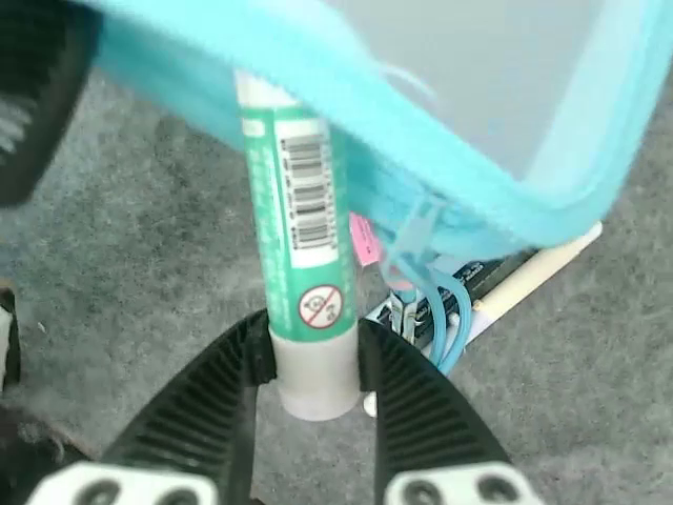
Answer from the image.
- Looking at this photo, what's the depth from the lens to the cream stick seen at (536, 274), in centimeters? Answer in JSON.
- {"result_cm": 21.8}
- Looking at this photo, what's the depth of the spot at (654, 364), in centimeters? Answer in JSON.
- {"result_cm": 24.6}
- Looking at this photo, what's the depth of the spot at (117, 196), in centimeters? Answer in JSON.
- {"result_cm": 20.9}
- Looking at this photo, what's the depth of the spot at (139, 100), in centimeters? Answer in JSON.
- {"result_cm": 19.6}
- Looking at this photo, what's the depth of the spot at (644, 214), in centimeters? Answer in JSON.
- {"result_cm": 21.8}
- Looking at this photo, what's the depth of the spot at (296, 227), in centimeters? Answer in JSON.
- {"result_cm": 9.8}
